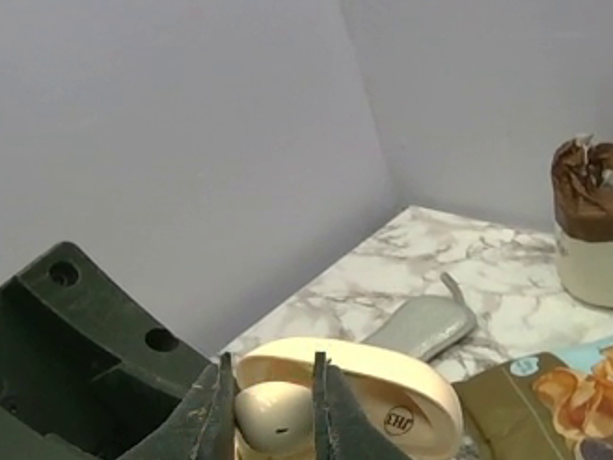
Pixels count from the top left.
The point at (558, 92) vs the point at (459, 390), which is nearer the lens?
The point at (459, 390).

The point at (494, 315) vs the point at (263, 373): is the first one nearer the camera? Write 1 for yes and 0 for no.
0

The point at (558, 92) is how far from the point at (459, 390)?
33.8 centimetres.

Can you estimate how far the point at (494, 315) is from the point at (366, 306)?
15.7 centimetres.

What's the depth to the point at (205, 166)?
86.7 centimetres.

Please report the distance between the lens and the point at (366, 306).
86.2 centimetres.

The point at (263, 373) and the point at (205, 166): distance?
72.7 centimetres.

